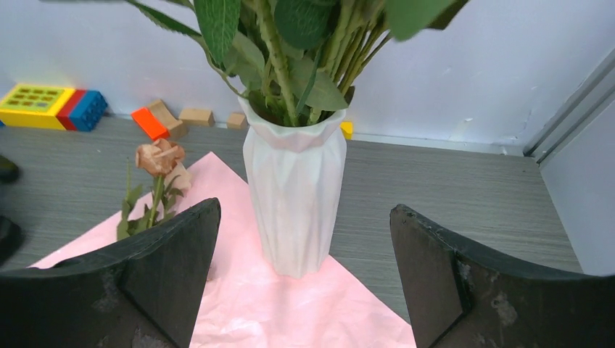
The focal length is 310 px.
If the brown rose at (x=159, y=156) is going to bump into the white vase at (x=293, y=156) by moving sideways, it has to move which way in the picture, right or left? -> Right
In a depth map where nearer surfaces are rendered brighter, which of the brown rose at (x=159, y=156) or the white vase at (x=293, y=156) would appear darker? -> The brown rose
To list the white vase at (x=293, y=156) ahead of the brown rose at (x=159, y=156) when naming things across the image from one edge to the other, which edge, left or right, do you begin at? -> Right
